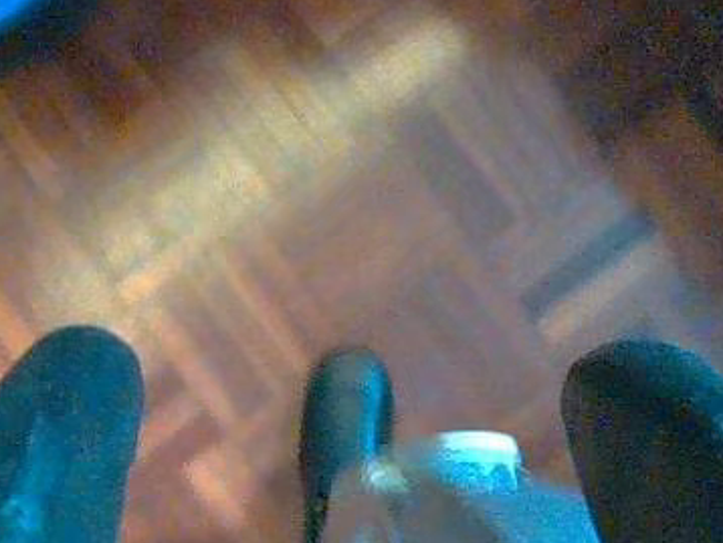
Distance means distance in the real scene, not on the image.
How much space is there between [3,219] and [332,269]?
0.262 meters

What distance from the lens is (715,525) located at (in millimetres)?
70

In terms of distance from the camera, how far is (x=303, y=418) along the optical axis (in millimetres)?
616

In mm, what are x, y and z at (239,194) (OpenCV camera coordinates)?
(-96, -58, 630)

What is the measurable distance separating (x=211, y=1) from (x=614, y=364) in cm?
60.0

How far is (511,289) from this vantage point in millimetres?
635

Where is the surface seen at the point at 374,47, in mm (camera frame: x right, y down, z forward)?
(9, -170, 637)

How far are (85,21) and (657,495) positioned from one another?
635mm

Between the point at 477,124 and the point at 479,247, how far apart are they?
0.094 metres

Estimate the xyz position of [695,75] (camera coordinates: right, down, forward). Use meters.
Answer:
(0.250, -0.146, 0.644)

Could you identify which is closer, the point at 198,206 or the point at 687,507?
the point at 687,507

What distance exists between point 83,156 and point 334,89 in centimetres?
20.1

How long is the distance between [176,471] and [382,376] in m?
0.178

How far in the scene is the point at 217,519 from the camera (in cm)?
61.5

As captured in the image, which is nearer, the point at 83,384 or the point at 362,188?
the point at 83,384

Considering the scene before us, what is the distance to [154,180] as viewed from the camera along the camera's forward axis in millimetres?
628

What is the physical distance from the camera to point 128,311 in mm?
624

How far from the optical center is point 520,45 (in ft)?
2.104

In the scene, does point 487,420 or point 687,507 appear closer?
point 687,507

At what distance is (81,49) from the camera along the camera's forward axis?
0.630 metres

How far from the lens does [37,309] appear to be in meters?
0.621
